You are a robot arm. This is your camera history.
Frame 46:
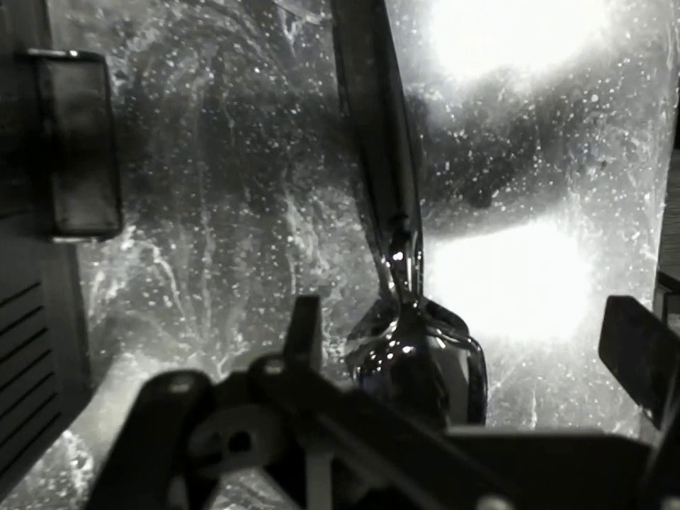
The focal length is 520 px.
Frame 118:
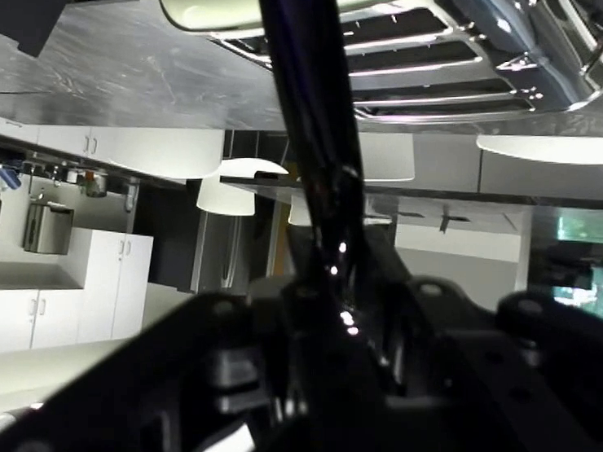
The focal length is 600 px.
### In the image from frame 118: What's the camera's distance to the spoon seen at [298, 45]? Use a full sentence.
The estimated depth of the spoon seen at [298, 45] from the camera is 5 inches.

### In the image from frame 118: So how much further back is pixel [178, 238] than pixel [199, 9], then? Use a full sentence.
The range offset of pixel [178, 238] beyond pixel [199, 9] is 196 inches.

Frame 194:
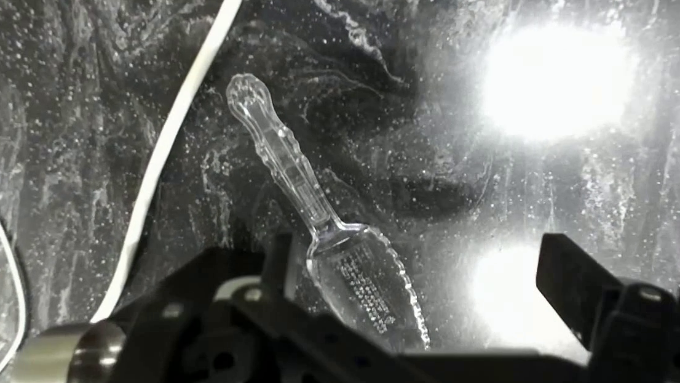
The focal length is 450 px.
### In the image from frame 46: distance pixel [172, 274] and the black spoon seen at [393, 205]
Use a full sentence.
The actual distance between pixel [172, 274] and the black spoon seen at [393, 205] is close to 4 inches.

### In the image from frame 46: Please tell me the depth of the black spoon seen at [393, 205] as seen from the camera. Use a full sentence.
Relative to the camera, the black spoon seen at [393, 205] sits at a depth of 8 inches.

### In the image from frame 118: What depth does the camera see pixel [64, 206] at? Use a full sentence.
From where the picture was taken, pixel [64, 206] is about 179 inches away.

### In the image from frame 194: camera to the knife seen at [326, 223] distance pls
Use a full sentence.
The range from the camera to the knife seen at [326, 223] is 11 inches.

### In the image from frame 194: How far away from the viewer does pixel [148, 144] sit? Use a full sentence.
The distance from the camera to pixel [148, 144] is 12 inches.

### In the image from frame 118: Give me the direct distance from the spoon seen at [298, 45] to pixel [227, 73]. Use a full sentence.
The spoon seen at [298, 45] and pixel [227, 73] are 38 inches apart.

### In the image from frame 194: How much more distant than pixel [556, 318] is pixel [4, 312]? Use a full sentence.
Pixel [4, 312] is farther from the camera than pixel [556, 318] by 2 inches.

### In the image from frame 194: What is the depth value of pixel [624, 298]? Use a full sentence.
Looking through the camera, pixel [624, 298] is about 5 inches away.

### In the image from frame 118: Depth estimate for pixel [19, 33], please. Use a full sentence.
The depth of pixel [19, 33] is 29 inches.

